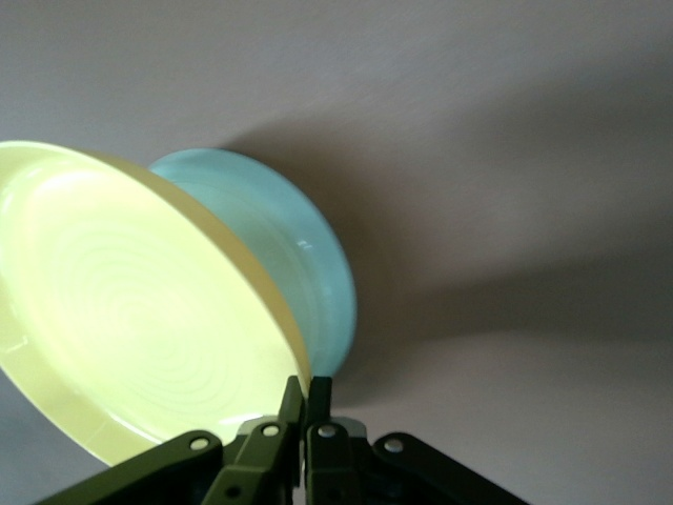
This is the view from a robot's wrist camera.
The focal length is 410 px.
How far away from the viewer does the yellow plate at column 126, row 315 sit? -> I'd estimate 19.2 centimetres.
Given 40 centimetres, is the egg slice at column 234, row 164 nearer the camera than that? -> I'd need a view that shows the egg slice, and this one doesn't.
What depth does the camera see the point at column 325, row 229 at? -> Estimated at 22.0 centimetres.
